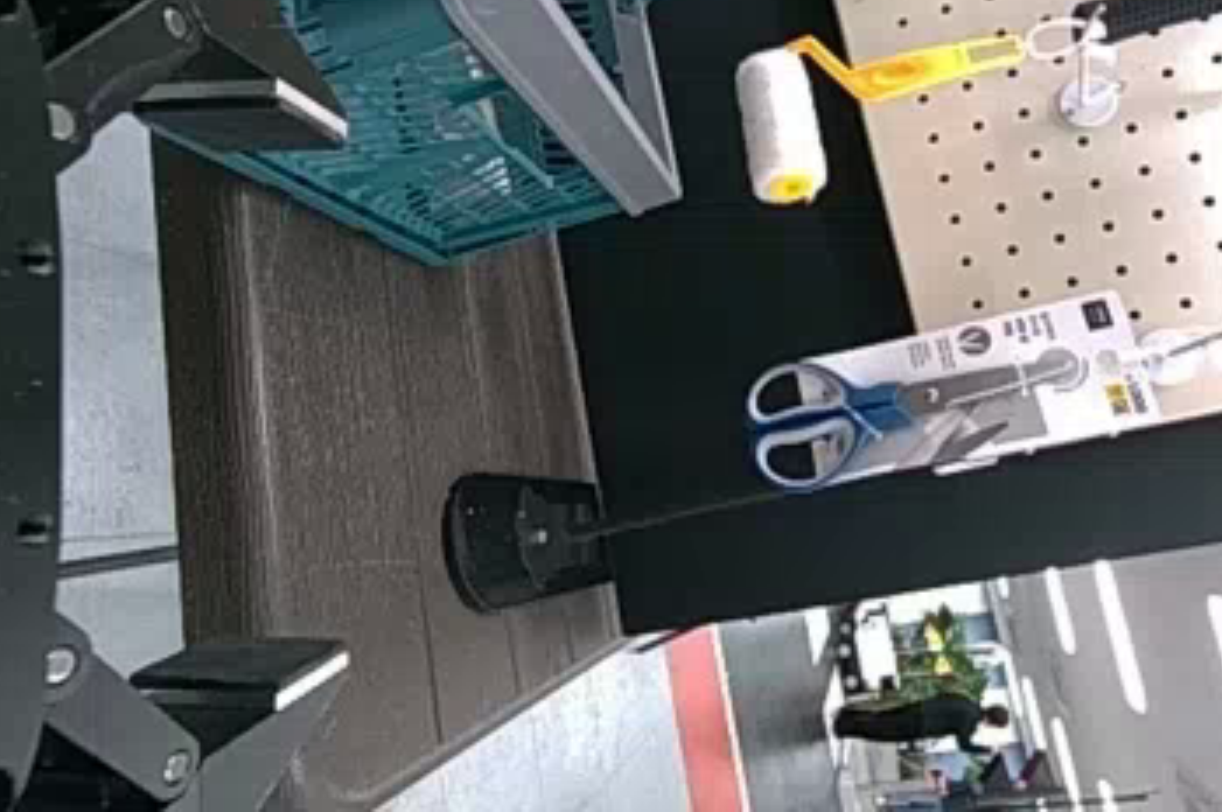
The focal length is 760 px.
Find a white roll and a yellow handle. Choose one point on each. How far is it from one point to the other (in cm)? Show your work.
White roll: at (775, 99), depth ≈ 42.5 cm
Yellow handle: at (891, 78), depth ≈ 42.1 cm
Offset across the image ≈ 6.5 cm
Depth offset = 42.5 − 42.1 = 0.4 cm
Total distance = √(offset across the image² + depth offset²) = √(6.5² + 0.4²) = 6.5 cm
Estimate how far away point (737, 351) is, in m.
0.595
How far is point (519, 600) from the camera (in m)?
0.453
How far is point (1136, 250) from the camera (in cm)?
46.5
